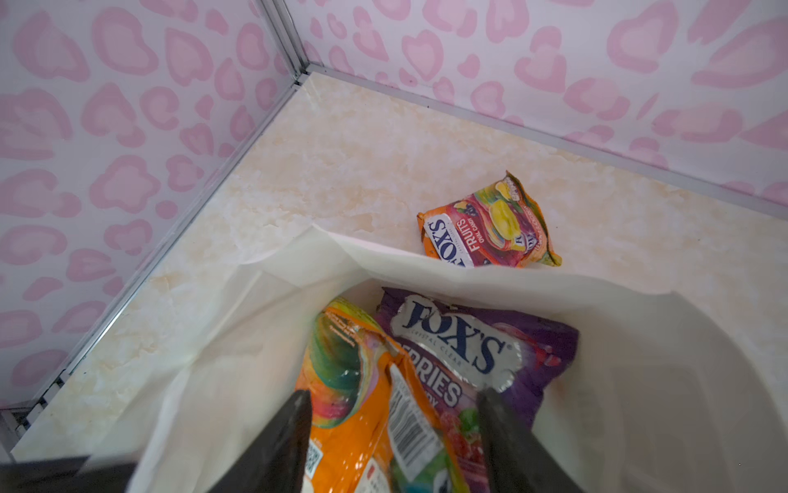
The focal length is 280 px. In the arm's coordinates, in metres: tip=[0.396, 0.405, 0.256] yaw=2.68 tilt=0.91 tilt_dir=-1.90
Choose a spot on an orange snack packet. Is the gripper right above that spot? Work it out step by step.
Orange snack packet: at (363, 426)
Where the gripper would land: (399, 402)
Error right in the image ≈ -0.020 m
Error up in the image ≈ -0.011 m
Image right, in the arm's axes = (cos(yaw), sin(yaw)) = (cos(2.68), sin(2.68)) = (-0.895, 0.445)
Image up, in the arm's axes = (-sin(yaw), cos(yaw)) = (-0.445, -0.895)
Move = error right × image right + error up × image up = -0.020 × (-0.895, 0.445) + (-0.011) × (-0.445, -0.895) = (0.023, 0.001) m
Target = tip + move = (0.396, 0.405) + (0.023, 0.001) = (0.419, 0.406) m
Distance to move = √(0.023² + 0.001²) = 0.023 m
Lined up (within 0.02 m)? 0.023 ≥ 0.02, so no
